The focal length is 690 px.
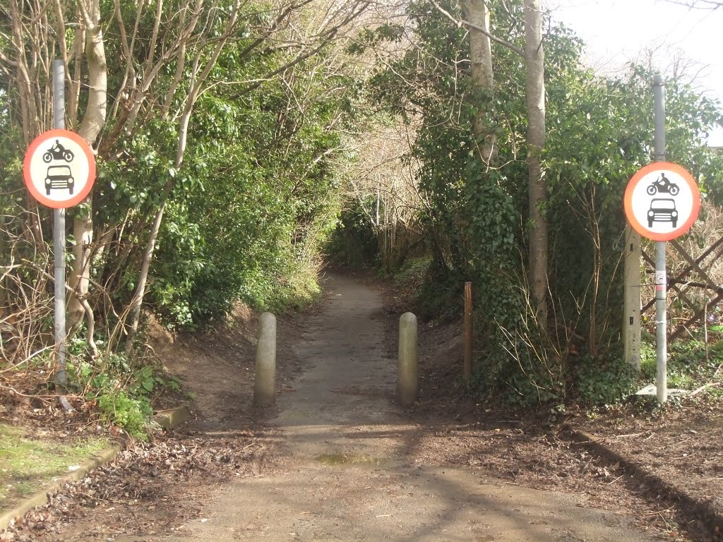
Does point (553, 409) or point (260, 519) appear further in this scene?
point (553, 409)

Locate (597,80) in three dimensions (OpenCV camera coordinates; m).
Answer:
(3.70, -2.98, 10.82)

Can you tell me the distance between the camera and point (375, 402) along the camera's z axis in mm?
9688

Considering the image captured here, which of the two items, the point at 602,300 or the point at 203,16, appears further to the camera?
the point at 203,16

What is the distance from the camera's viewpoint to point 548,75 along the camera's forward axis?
1109 centimetres

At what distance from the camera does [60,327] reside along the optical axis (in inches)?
290

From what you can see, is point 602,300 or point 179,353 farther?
point 179,353

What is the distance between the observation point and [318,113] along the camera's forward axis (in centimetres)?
1697

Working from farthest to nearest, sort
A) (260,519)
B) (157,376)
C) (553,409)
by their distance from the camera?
(157,376) → (553,409) → (260,519)

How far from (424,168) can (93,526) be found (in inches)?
323

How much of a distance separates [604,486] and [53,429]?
17.3 ft

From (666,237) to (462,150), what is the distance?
4.05m

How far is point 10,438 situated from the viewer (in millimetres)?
6414

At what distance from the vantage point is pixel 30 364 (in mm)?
7258

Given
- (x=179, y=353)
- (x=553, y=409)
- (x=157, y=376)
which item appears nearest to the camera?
(x=553, y=409)

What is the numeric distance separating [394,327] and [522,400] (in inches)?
396

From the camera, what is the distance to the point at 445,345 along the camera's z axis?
13.6 metres

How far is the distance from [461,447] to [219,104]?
6.27 m

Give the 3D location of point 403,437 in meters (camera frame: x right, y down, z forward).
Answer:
(0.48, 1.92, 7.94)

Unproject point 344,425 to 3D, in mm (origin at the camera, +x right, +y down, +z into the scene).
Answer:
(-205, 1912, 8516)

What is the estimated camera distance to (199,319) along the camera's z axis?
41.0 feet

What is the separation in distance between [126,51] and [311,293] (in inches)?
654

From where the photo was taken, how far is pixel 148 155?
27.1 feet
